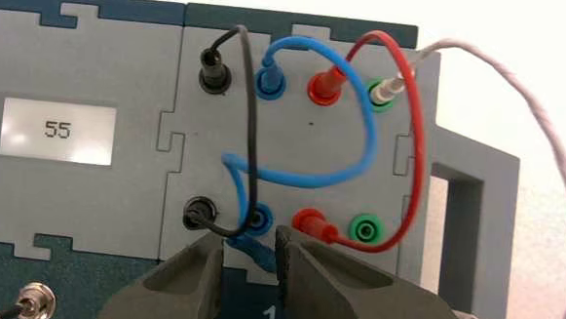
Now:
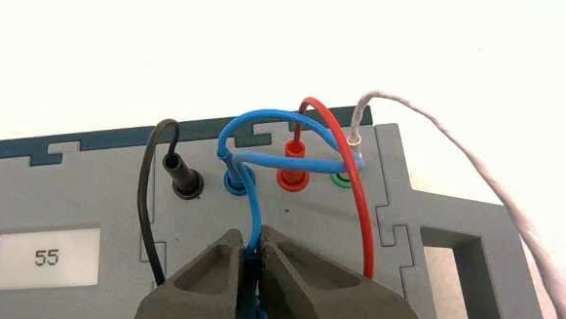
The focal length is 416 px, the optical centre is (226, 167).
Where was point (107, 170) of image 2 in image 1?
[128, 46]
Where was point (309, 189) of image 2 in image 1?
[337, 106]
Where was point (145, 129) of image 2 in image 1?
[173, 5]
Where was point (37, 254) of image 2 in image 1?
[47, 124]
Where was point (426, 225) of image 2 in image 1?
[438, 162]
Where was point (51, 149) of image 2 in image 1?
[64, 10]
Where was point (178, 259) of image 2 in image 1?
[195, 153]
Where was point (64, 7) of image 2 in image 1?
out of view
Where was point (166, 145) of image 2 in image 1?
[195, 30]
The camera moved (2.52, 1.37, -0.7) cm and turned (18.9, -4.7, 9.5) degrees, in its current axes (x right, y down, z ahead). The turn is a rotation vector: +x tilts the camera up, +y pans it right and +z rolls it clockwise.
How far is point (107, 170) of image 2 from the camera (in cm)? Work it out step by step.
Match in image 1: (128, 46)
Lens distortion: small
Corrected for the turn = (128, 46) rotated by (-18.9, 4.7, -9.5) degrees = (160, 201)
Disparity in x = 160 - 107 = 53 px
Pixels from centre = 160 - 226 = -66 px
Depth = (focal length · move right - pixels from centre · move ahead) / disparity = (416 · 2.52 - (-66) · (-0.7)) / 53 = (1048.32 - 46.2) / 53 = 1002.12 / 53 = 18.9 cm
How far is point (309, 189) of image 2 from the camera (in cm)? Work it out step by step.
Match in image 1: (337, 106)
Lens distortion: small
Corrected for the turn = (337, 106) rotated by (-18.9, 4.7, -9.5) degrees = (374, 223)
Disparity in x = 374 - 309 = 65 px
Pixels from centre = 374 - 226 = 148 px
Depth = (focal length · move right - pixels from centre · move ahead) / disparity = (416 · 2.52 - 148 · (-0.7)) / 65 = (1048.32 - (-103.6)) / 65 = 1151.92 / 65 = 17.7 cm
